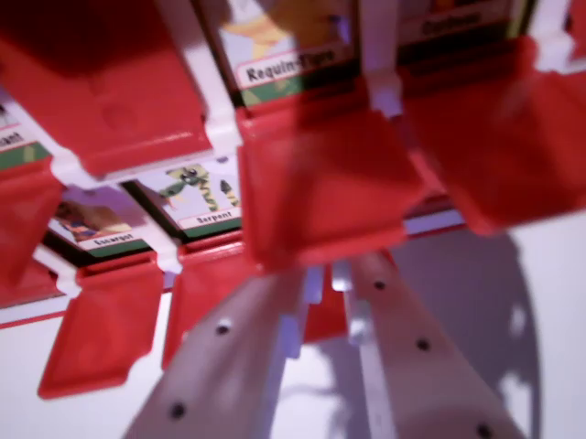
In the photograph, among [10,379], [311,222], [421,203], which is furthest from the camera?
[10,379]

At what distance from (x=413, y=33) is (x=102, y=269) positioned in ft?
0.337

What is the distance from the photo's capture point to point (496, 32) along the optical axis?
6.1 cm

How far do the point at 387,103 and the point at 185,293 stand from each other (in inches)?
2.71

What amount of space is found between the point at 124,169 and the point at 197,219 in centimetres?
3.1

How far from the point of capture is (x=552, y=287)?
0.357 ft

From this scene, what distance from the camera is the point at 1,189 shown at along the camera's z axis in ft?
0.210

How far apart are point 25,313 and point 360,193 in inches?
4.78

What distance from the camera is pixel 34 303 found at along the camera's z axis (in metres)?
0.101

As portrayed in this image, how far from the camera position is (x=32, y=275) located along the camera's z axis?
91 mm

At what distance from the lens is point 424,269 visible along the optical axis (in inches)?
4.47

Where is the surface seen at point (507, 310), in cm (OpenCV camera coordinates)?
(7.4, 3.6, 11.1)

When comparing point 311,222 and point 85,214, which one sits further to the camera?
point 85,214

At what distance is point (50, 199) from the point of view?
61mm

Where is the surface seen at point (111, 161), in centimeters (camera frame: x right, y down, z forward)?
(-3.6, -0.9, 6.3)

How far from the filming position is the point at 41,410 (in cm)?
12.2

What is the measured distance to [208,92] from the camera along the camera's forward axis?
0.057m

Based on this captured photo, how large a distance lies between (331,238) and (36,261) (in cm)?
9.0

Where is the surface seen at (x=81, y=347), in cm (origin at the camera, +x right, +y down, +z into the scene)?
(-5.5, 3.6, 8.1)

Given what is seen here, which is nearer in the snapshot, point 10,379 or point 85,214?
point 85,214

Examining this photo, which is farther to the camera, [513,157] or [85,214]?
[85,214]

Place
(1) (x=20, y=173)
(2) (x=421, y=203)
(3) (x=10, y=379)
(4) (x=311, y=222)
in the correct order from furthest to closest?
(3) (x=10, y=379) > (2) (x=421, y=203) > (1) (x=20, y=173) > (4) (x=311, y=222)

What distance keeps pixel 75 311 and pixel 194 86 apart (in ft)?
0.245
